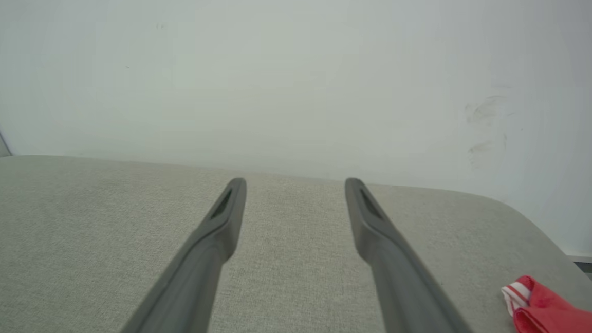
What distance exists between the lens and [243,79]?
1.925ft

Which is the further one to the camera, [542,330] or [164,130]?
[164,130]

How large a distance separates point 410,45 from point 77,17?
2.507ft

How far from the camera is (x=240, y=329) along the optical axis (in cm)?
21.1

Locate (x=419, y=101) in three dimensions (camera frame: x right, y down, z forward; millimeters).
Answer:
(275, -145, 563)

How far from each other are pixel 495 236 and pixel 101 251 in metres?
0.50

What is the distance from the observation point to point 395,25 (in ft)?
1.66

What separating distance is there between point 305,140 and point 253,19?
0.29m

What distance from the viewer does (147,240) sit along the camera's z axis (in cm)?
29.5

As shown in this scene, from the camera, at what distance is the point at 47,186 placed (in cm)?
39.8

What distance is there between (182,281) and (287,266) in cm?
22.5

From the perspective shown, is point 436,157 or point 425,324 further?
point 436,157

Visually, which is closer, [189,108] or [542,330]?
[542,330]

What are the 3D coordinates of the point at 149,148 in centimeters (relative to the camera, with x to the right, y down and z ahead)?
(-41.6, -5.1, 70.3)

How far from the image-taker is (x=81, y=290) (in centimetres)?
23.3

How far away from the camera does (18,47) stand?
620 mm

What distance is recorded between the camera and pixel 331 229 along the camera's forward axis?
33.0cm

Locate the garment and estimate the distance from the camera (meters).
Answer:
(555, 322), 0.200 meters
